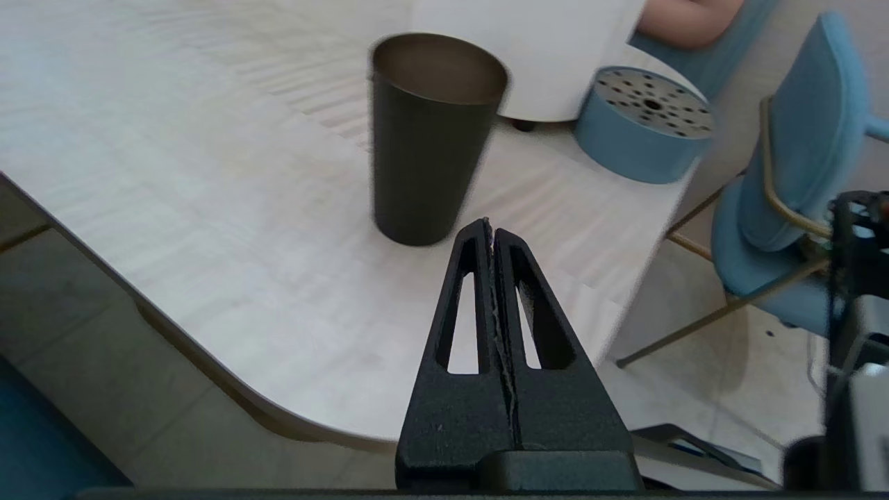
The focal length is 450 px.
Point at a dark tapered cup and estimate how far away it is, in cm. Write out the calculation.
Pixel: (439, 78)
Edge pixels: (439, 34), (441, 239)
Apparent size = sqrt((441 - 439)^2 + (239 - 34)^2) = 205 px
Real size: about 13.0 cm
Distance = focal length * real size / apparent size = 450 * 13.0 / 205 = 28.5 cm
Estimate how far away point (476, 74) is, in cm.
27.7
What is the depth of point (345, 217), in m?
0.328
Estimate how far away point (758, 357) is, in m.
1.252
